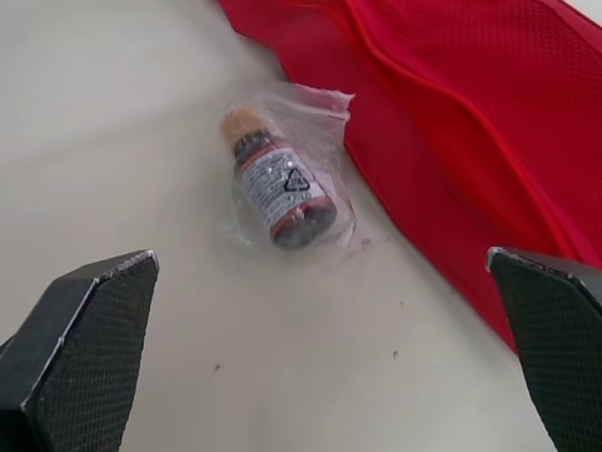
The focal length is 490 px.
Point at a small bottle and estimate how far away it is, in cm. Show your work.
Location: (274, 178)
Opposite edges: (246, 194), (298, 156)
Span in pixels = √((298 - 246)² + (194 - 156)²) = 64 px
Physical span ≈ 2.5 cm
Depth = focal length · physical span / span in pixels = 490 · 2.5 / 64 = 19.1 cm
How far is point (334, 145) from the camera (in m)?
0.209
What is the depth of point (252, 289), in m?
0.185
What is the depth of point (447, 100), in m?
0.214
